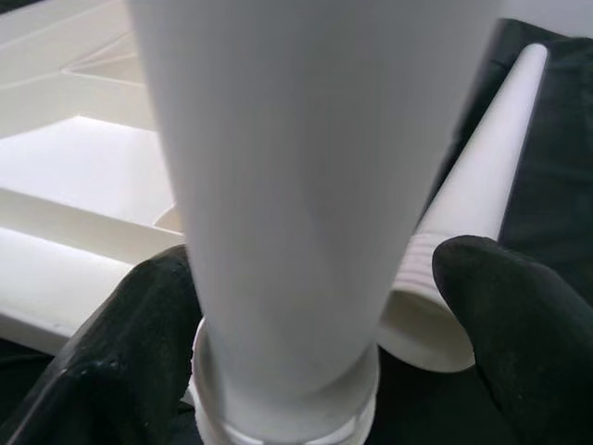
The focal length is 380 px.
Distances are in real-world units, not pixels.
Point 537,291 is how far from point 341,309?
3.7cm
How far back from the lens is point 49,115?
24.8cm
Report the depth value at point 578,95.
31.4cm
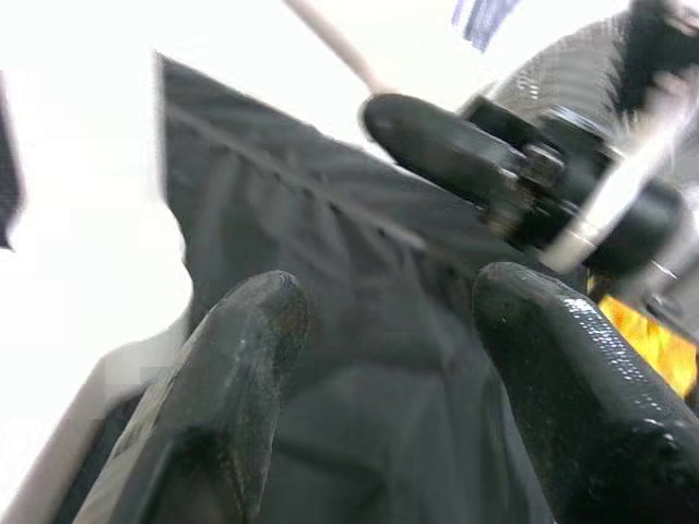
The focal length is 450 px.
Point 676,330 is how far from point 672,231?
4.4cm
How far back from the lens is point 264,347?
7.2cm
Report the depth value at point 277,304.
8.5cm
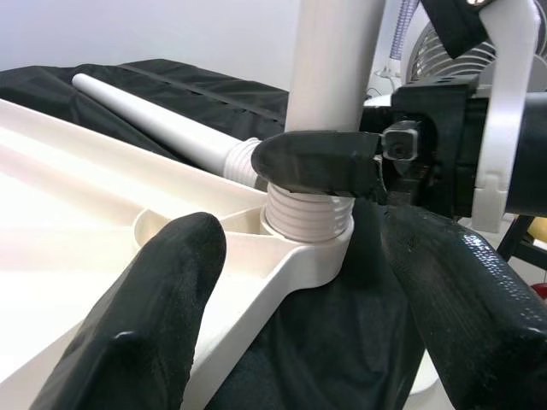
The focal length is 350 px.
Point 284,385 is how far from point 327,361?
2.4cm
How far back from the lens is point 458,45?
11.8cm
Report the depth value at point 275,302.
17.5cm
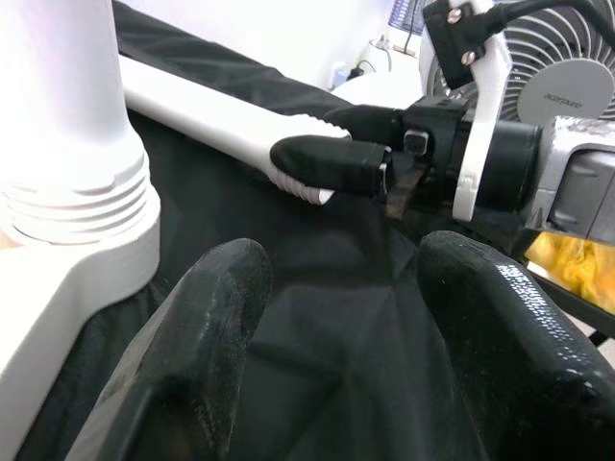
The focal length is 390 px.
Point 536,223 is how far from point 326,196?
10.3cm
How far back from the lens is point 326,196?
21.3cm
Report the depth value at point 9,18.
9.9cm
